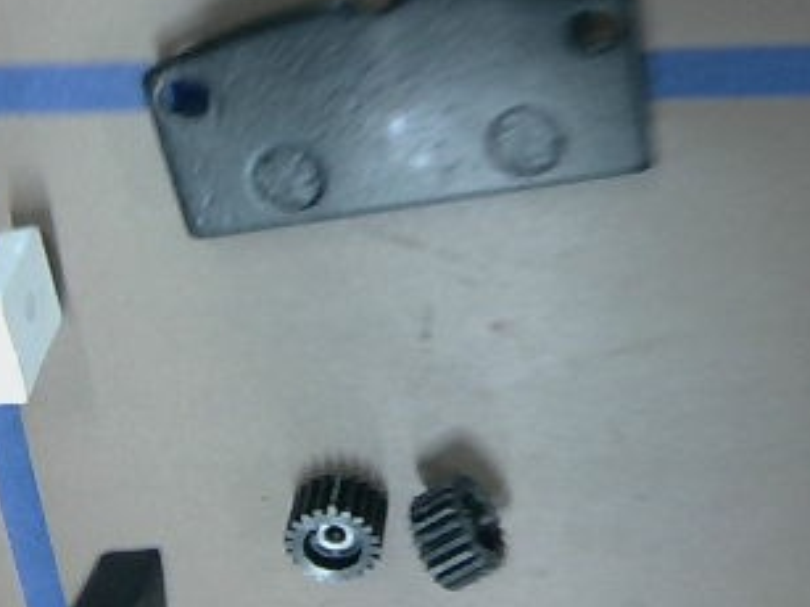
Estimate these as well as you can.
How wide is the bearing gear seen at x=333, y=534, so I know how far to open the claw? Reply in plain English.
The width across the bearing gear seen at x=333, y=534 works out to 2.0 cm.

